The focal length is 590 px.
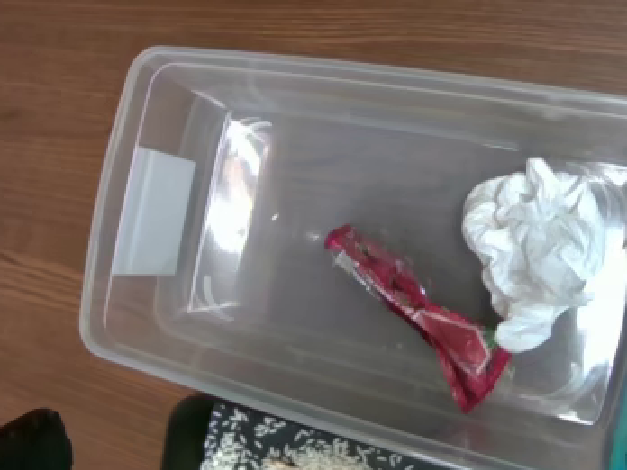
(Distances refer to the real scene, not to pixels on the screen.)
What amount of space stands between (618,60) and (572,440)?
0.237 m

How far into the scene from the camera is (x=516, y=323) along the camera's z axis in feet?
1.027

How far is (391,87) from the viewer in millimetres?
304

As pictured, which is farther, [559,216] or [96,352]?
[96,352]

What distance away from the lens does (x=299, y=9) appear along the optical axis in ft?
1.426

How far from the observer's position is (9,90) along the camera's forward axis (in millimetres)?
532

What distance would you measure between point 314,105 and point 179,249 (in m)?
0.140

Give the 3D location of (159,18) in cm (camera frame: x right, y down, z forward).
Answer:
(-12.3, -17.4, 48.0)

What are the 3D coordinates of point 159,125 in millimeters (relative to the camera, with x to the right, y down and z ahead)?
(-97, -69, 377)

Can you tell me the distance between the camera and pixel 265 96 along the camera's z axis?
15.38 inches

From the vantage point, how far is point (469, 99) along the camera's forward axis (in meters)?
0.294

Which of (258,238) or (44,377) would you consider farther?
(44,377)

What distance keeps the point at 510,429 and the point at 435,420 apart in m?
0.047

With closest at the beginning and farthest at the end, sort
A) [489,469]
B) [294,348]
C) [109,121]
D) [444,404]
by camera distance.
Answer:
[489,469] → [444,404] → [294,348] → [109,121]

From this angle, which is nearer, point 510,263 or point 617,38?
point 510,263

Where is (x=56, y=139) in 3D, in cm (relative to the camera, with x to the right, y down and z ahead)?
(-21.6, -8.1, 51.0)

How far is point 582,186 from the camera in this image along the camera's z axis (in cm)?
31.7

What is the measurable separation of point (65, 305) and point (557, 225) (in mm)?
390

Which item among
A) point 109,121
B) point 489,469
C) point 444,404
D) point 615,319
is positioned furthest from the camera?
point 109,121

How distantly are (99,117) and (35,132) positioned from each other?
68mm

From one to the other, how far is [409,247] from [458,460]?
149mm

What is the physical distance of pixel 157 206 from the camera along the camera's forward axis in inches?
15.52

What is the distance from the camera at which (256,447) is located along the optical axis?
0.421 meters
